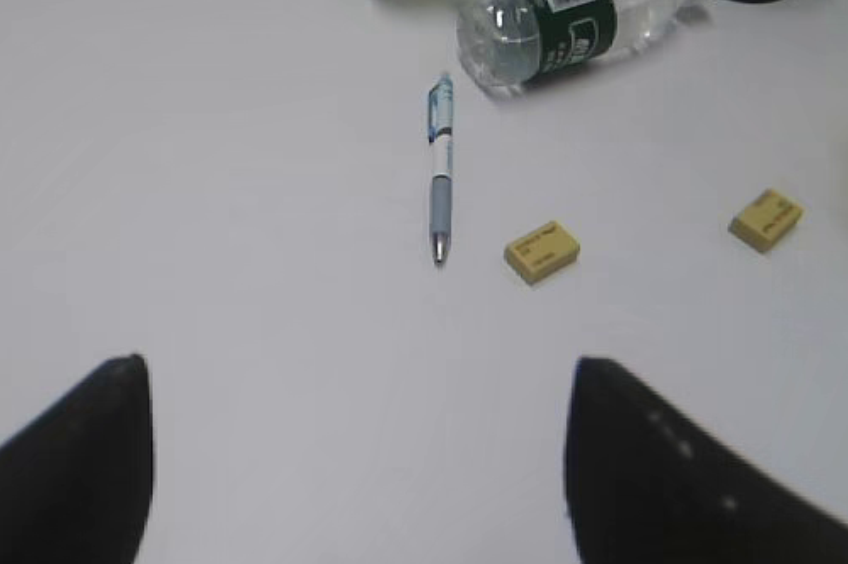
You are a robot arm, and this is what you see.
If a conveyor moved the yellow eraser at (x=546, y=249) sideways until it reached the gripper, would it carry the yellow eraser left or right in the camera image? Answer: left
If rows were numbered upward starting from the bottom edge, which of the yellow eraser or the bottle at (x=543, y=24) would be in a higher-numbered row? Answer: the bottle
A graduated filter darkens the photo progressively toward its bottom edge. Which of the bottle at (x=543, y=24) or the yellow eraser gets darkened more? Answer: the yellow eraser
